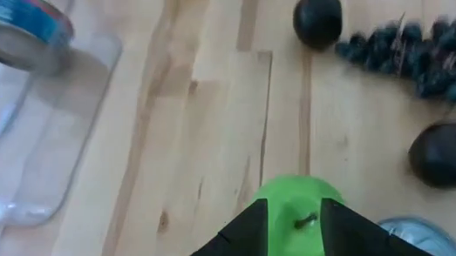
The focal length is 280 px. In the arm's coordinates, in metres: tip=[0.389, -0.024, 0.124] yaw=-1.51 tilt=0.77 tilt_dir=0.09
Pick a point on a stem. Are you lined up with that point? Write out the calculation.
Stem: pixel (301, 223)
Going straight down, the gripper lands at: (289, 236)
Offset right in the image ≈ 0.007 m
Offset up in the image ≈ 0.008 m
Image right, in the arm's axes = (cos(yaw), sin(yaw)) = (cos(-1.51), sin(-1.51)) = (0.061, -0.998)
Image up, in the arm's axes = (-sin(yaw), cos(yaw)) = (0.998, 0.061)
Move = offset right × image right + offset up × image up = 0.007 × (0.061, -0.998) + 0.008 × (0.998, 0.061) = (0.008, -0.006) m
Goal = tip + move = (0.389, -0.024) + (0.008, -0.006) = (0.397, -0.030) m
Distance to move = √(0.008² + (-0.006)²) = 0.010 m
Lined up (within 0.02 m)? 0.010 < 0.02, so yes
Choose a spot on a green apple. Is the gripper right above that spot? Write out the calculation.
Green apple: pixel (294, 192)
Going straight down, the gripper lands at: (289, 236)
Offset right in the image ≈ 0.004 m
Offset up in the image ≈ 0.026 m
Image right, in the arm's axes = (cos(yaw), sin(yaw)) = (cos(-1.51), sin(-1.51)) = (0.061, -0.998)
Image up, in the arm's axes = (-sin(yaw), cos(yaw)) = (0.998, 0.061)
Move = offset right × image right + offset up × image up = 0.004 × (0.061, -0.998) + 0.026 × (0.998, 0.061) = (0.026, -0.002) m
Goal = tip + move = (0.389, -0.024) + (0.026, -0.002) = (0.415, -0.026) m
Distance to move = √(0.026² + (-0.002)²) = 0.026 m
Lined up (within 0.02 m)? 0.026 ≥ 0.02, so no
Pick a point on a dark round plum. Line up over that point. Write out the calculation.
Dark round plum: pixel (448, 155)
Going straight down, the gripper lands at: (289, 236)
Offset right in the image ≈ 0.124 m
Offset up in the image ≈ 0.063 m
Image right, in the arm's axes = (cos(yaw), sin(yaw)) = (cos(-1.51), sin(-1.51)) = (0.061, -0.998)
Image up, in the arm's axes = (-sin(yaw), cos(yaw)) = (0.998, 0.061)
Move = offset right × image right + offset up × image up = 0.124 × (0.061, -0.998) + 0.063 × (0.998, 0.061) = (0.070, -0.120) m
Goal = tip + move = (0.389, -0.024) + (0.070, -0.120) = (0.459, -0.144) m
Distance to move = √(0.070² + (-0.120)²) = 0.139 m
Already lined up (within 0.02 m)? 0.139 ≥ 0.02, so no
